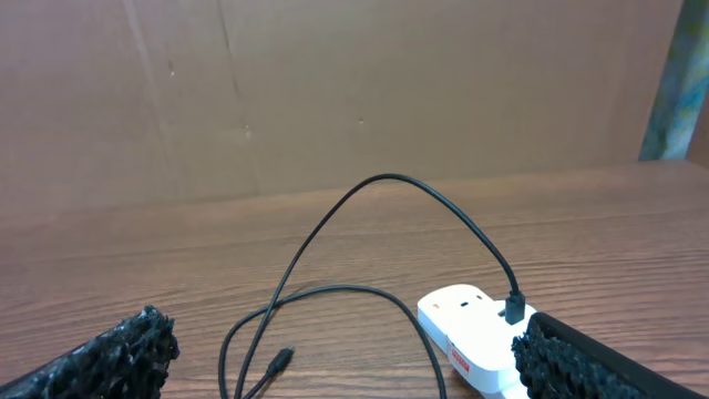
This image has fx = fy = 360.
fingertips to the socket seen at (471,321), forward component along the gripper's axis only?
Approximately 13.2 centimetres.
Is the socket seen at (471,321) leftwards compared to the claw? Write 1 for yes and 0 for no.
0
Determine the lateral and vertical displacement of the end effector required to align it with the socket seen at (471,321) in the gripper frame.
8.8 centimetres right; 12.2 centimetres down.
